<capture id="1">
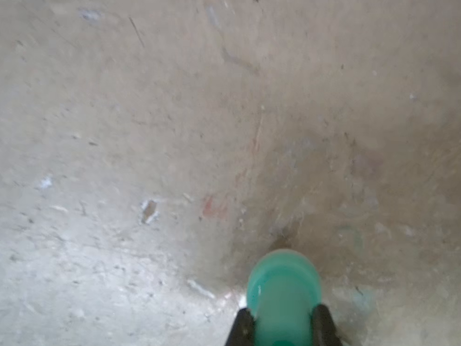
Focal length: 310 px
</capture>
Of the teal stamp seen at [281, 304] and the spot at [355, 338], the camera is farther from the spot at [355, 338].
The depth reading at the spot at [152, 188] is 0.13 m.
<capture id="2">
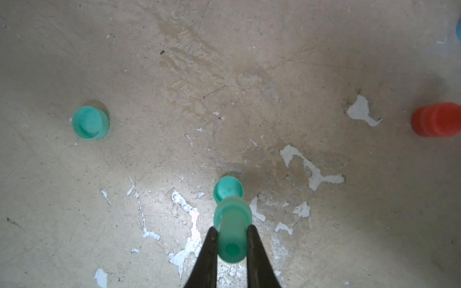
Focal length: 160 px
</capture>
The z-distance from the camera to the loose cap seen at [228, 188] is 0.14 m.
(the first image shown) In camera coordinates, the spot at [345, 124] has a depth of 0.12 m.
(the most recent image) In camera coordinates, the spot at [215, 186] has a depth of 0.14 m.
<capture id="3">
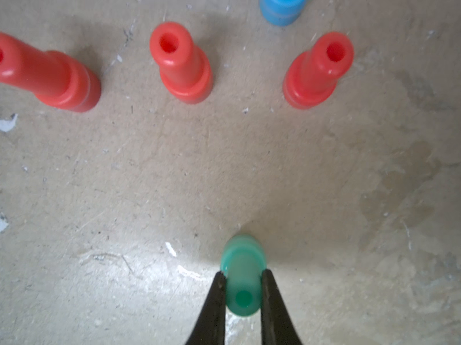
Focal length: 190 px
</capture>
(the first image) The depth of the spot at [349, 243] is 0.13 m.
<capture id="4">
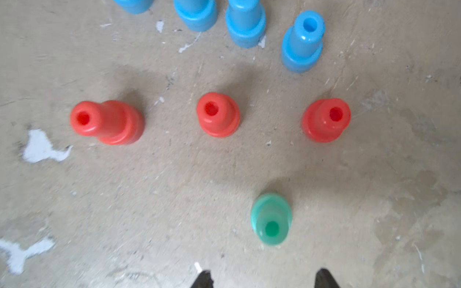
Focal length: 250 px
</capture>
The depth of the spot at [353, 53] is 0.16 m.
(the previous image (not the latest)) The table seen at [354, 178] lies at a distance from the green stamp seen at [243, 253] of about 0.08 m.
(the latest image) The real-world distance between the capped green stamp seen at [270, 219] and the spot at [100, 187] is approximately 0.12 m.
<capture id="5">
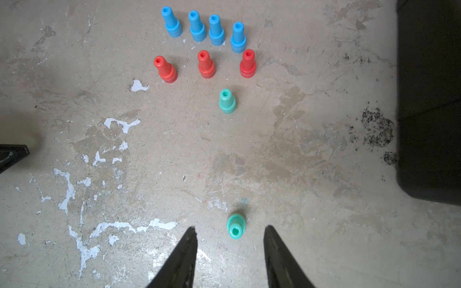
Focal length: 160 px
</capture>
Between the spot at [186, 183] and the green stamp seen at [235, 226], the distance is 0.09 m.
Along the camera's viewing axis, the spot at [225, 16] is 0.30 m out.
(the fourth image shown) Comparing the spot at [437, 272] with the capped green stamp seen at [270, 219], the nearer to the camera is the capped green stamp seen at [270, 219].
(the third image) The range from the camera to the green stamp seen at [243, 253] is 0.10 m.
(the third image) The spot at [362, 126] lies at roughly 0.12 m from the camera.
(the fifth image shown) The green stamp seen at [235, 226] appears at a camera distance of 0.20 m.
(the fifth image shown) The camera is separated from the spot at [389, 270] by 0.21 m.
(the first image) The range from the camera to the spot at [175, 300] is 0.13 m.
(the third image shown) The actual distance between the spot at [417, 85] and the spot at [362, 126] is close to 0.04 m.
